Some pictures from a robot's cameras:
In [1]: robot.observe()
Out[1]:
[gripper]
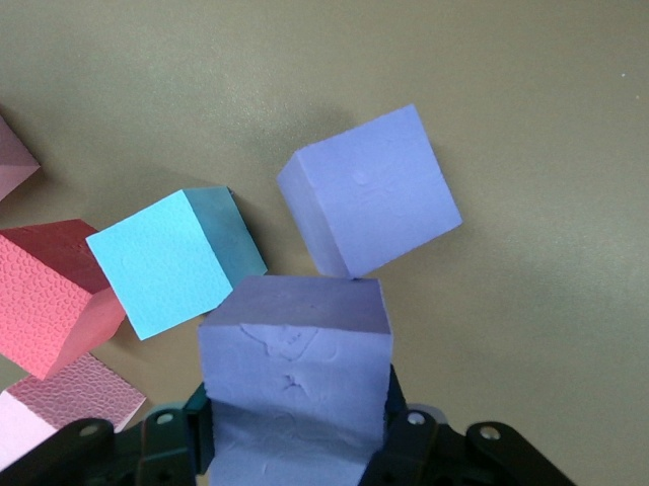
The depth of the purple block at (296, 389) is 12.4 centimetres.
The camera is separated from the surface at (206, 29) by 23.1 centimetres.
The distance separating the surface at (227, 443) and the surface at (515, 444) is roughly 8.8 centimetres.
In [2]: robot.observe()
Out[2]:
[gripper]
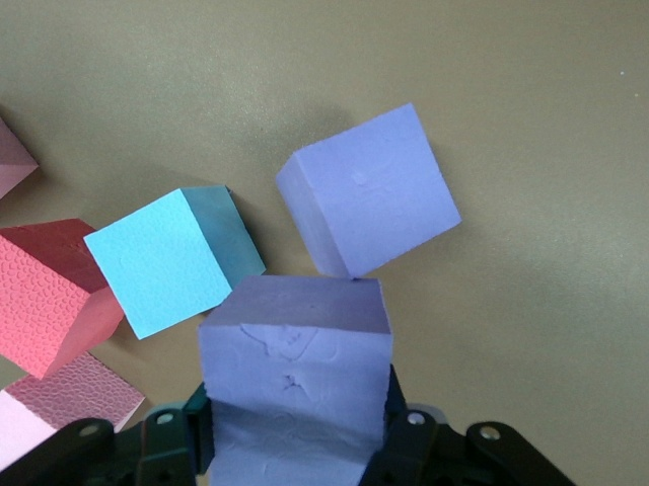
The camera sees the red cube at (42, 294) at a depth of 20.2 centimetres.
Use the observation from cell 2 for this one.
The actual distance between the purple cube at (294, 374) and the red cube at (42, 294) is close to 16.0 centimetres.
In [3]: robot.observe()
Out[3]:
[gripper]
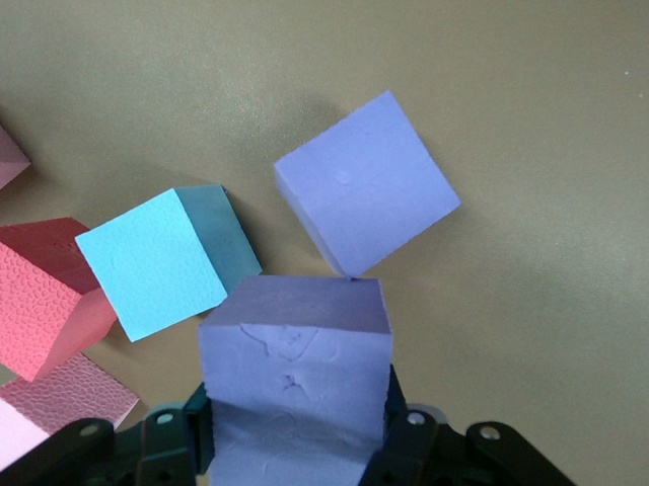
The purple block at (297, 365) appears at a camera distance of 12.1 centimetres.
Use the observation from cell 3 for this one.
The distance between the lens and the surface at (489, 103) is 22.1 centimetres.
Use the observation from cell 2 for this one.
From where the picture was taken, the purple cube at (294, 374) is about 12.2 centimetres away.
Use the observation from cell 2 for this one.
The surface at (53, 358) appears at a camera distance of 20.8 centimetres.
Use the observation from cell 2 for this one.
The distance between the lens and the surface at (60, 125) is 24.8 centimetres.
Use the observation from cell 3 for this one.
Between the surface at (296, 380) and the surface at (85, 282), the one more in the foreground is the surface at (296, 380).
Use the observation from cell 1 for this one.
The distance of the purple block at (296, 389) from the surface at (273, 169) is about 15.2 centimetres.
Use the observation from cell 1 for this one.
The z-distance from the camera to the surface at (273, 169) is 24.2 centimetres.
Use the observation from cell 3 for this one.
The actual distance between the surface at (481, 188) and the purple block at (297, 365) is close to 16.3 centimetres.
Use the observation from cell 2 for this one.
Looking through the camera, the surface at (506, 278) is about 24.2 centimetres away.
